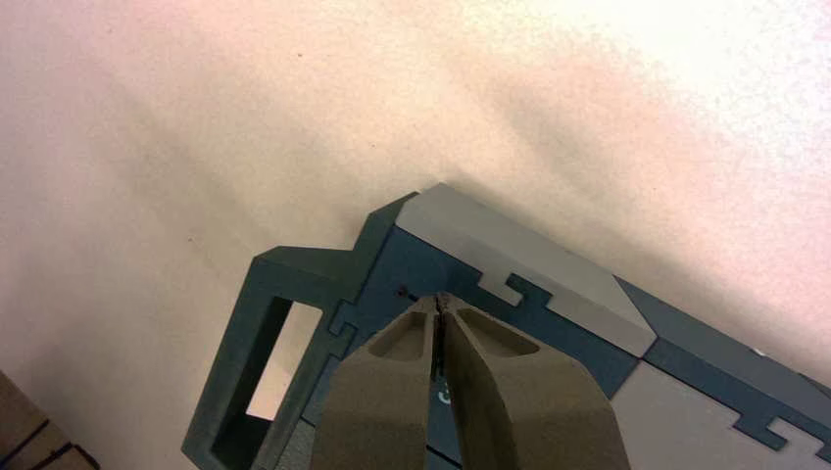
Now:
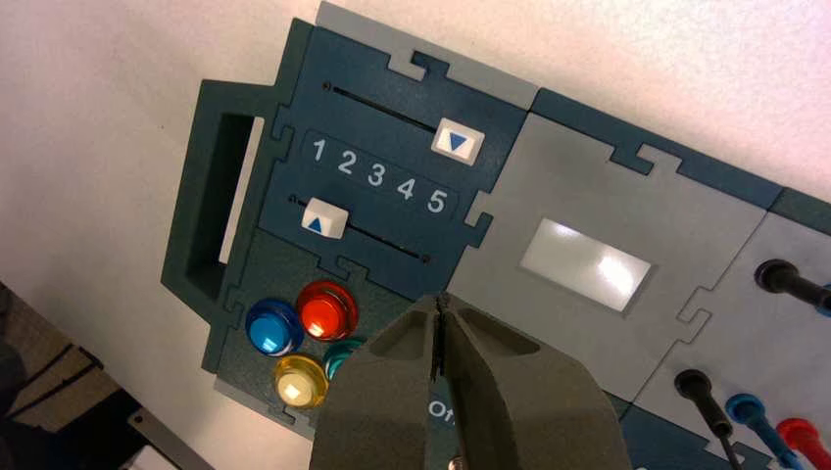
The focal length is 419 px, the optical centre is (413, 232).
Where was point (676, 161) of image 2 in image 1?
[816, 442]
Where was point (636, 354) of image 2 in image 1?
out of view
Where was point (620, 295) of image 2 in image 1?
out of view
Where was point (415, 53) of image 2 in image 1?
[512, 276]
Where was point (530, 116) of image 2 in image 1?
[641, 364]
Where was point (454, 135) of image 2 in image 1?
hidden
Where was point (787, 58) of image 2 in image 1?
out of view
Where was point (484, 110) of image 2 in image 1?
[587, 349]
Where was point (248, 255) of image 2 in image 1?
[286, 445]
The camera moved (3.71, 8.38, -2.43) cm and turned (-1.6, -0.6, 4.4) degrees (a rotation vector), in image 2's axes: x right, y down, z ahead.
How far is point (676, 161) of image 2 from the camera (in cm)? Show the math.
Match in image 1: (816, 442)
Lens distortion: small
Without the rotation = (816, 442) rotated by (1.6, 0.6, -4.4) degrees = (834, 398)
Disparity in y = 398 - 161 = 237 px
Pixels from centre = 398 - 232 = 166 px
Depth = (focal length * move down - pixels from centre * move ahead) / disparity = (419 * 8.38 - 166 * (-2.43)) / 237 = (3511.22 - (-403.38)) / 237 = 3914.6 / 237 = 16.5 cm
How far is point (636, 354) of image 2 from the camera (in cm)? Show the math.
Match in image 1: out of view, so can't triangulate
Depth by eye ~ 18.6 cm
